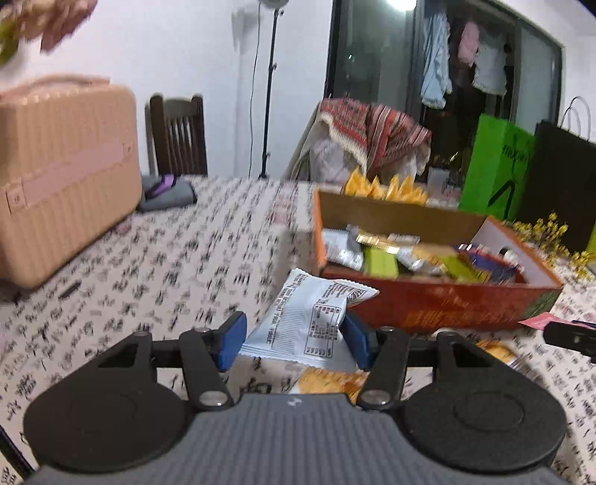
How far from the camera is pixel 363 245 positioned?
1.248ft

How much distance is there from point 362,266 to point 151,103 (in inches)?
28.57

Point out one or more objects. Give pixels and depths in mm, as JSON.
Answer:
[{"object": "folded grey cloth", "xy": [168, 192], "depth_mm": 511}, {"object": "orange packet", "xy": [328, 381], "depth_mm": 195}, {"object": "pink hard case", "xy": [63, 175], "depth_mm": 251}, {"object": "calligraphy-print tablecloth", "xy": [168, 261], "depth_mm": 332}, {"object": "white snack packet", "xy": [309, 321], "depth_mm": 144}, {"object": "red cardboard box", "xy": [447, 306], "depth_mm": 235}]

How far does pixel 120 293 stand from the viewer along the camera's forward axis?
26.6 centimetres

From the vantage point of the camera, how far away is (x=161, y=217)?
443mm

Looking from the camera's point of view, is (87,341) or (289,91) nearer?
(87,341)

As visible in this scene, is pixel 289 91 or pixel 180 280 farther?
pixel 289 91

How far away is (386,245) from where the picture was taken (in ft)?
1.223

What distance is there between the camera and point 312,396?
0.061 m

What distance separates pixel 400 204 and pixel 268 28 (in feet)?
5.130

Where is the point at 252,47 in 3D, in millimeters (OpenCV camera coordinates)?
(-273, -1272, 1421)

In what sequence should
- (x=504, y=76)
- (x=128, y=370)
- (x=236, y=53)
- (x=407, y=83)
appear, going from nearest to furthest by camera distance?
(x=128, y=370)
(x=236, y=53)
(x=407, y=83)
(x=504, y=76)

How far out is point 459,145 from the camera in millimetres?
2672

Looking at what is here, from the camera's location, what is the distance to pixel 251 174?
1804mm

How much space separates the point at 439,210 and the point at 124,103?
544 millimetres

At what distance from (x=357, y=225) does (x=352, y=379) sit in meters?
0.284

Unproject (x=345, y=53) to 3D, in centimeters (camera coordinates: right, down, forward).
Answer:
(35.0, -137.3, 159.3)

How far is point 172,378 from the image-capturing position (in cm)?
19.0
